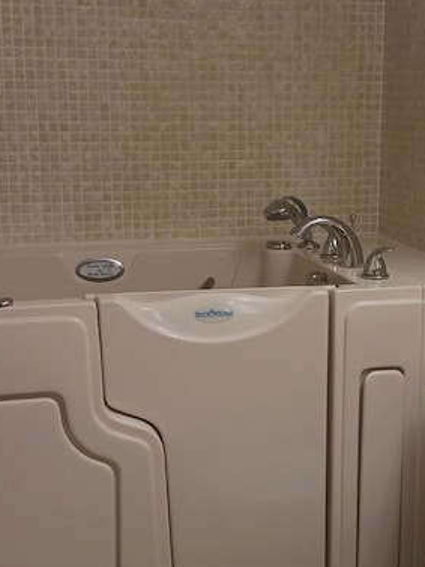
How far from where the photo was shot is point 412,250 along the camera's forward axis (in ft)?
9.06

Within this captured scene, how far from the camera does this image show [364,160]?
303 cm

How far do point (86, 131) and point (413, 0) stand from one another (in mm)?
999

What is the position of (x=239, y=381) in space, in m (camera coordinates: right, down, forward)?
(0.06, 0.22, 2.18)

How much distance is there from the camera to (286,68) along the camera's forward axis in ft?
9.61

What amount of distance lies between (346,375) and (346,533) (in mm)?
381

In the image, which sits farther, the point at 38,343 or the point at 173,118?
the point at 173,118

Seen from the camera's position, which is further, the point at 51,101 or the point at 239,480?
the point at 51,101

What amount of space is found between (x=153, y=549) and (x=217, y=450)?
26 cm

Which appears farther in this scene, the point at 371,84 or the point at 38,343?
the point at 371,84

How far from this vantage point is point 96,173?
2877 mm

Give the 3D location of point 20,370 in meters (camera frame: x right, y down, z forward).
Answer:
(-0.40, 0.18, 2.06)

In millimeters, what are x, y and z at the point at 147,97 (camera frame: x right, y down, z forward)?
(-185, -540, 2865)

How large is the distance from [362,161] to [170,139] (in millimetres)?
604

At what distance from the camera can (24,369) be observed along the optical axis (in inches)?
81.3

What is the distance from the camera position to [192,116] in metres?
2.90

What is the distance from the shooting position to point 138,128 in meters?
2.88

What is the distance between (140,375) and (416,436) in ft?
2.19

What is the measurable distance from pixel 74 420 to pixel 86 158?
39.8 inches

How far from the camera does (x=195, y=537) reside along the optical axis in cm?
220

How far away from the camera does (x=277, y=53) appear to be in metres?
2.92
